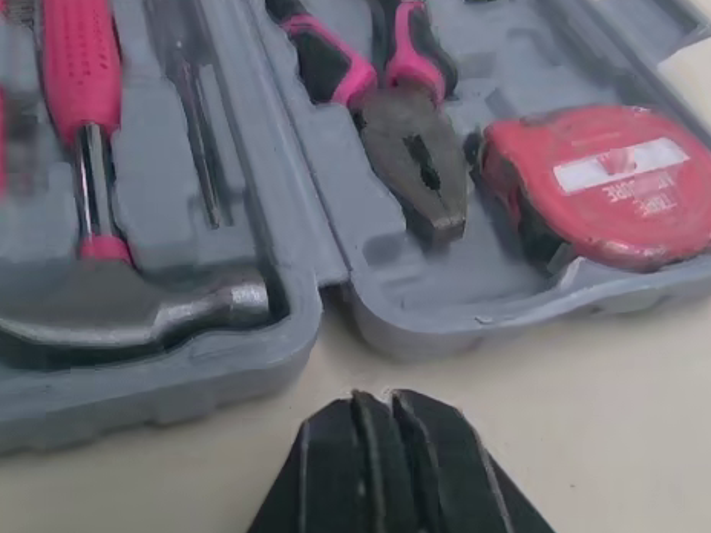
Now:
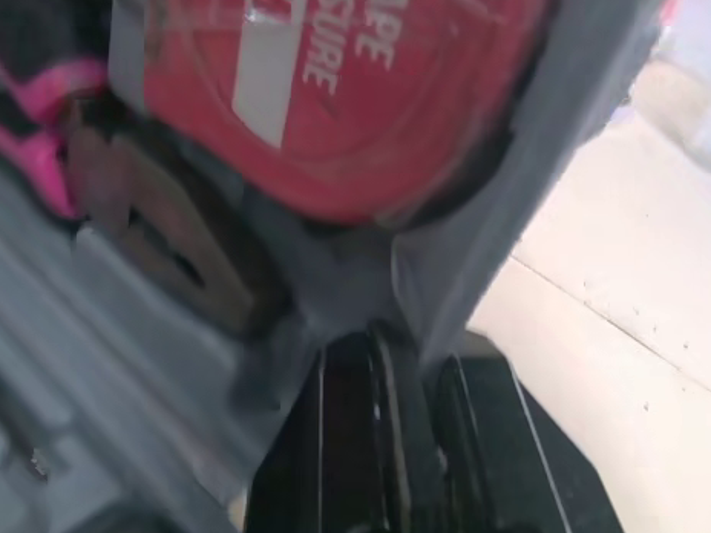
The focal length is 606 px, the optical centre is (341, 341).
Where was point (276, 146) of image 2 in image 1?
moved
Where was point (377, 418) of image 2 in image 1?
on the gripper
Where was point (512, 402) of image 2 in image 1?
on the gripper
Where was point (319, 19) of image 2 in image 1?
moved
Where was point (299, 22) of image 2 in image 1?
moved
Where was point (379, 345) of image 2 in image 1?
on the gripper
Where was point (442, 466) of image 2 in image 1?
on the gripper
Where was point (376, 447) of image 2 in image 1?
on the gripper
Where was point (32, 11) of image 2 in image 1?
out of view
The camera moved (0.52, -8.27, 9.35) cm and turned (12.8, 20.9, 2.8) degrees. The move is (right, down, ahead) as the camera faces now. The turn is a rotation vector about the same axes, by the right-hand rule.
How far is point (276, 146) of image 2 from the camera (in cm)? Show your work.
Same point in image 1: it moved, so can't triangulate
Depth ≈ 7.4 cm
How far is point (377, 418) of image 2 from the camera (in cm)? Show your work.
Same point in image 1: it moves with the camera, so can't triangulate
Depth ≈ 6.7 cm
